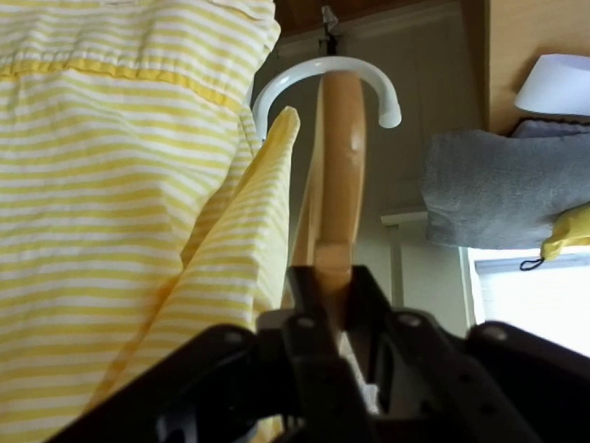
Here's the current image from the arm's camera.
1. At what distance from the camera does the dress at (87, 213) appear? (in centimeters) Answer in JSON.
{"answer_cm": 22.0}
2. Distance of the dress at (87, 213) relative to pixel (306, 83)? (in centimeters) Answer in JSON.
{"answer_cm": 134.5}
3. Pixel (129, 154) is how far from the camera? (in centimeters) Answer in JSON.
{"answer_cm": 23.3}
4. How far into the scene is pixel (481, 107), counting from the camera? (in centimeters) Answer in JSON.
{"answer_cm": 86.5}
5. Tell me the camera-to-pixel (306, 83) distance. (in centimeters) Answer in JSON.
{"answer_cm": 150.1}
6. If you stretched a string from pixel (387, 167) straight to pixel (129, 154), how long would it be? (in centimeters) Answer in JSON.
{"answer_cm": 104.8}
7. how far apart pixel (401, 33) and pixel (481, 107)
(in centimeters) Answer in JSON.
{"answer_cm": 68.1}
